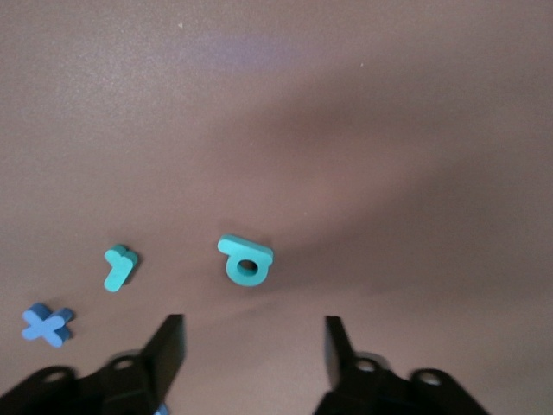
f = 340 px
| less depth (the point at (101, 300) vs the point at (41, 129)) | point at (41, 129) |
| closer one (the point at (228, 284), the point at (340, 124)) | point at (340, 124) |
| the point at (253, 226) to the point at (228, 284) straight line (centimetres) | 4.0 |
| measured distance the point at (61, 322) to the point at (340, 124) (centimetres) | 19.9 |
| nearest to cam (the point at (53, 121)|the point at (61, 322)) | point at (53, 121) |
